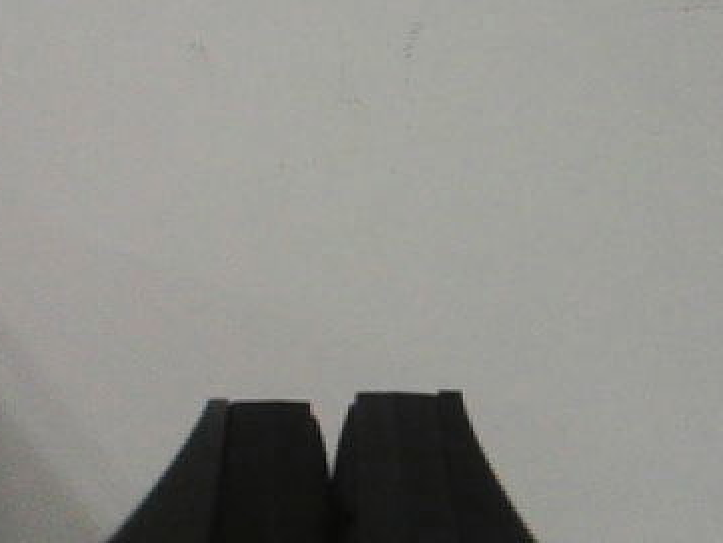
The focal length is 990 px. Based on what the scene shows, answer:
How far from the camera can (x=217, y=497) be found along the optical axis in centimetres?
9.2

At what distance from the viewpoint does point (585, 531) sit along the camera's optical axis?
80.9cm

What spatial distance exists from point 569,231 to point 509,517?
73.1 centimetres

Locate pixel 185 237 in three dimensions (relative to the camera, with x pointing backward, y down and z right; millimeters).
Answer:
(-797, -28, -143)

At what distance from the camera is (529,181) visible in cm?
80.3

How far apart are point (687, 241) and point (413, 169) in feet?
0.751

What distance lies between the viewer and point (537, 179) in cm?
80.3

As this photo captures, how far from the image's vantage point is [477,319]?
804 millimetres

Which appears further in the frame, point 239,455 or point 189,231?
point 189,231

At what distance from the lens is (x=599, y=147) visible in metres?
0.803

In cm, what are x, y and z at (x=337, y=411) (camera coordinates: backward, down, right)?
(-78.3, 11.0, -1.9)

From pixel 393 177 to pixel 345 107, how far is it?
7.0 centimetres

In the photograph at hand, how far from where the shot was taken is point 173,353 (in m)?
0.798

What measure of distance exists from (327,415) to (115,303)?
195mm

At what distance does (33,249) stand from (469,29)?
1.308 ft

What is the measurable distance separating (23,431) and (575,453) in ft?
1.457

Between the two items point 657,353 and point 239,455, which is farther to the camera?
point 657,353

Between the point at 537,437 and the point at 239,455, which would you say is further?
the point at 537,437

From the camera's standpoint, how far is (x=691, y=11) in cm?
80.1

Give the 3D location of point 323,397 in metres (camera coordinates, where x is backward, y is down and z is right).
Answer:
(-0.798, 0.101, -0.030)

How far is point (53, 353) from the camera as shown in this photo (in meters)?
0.794
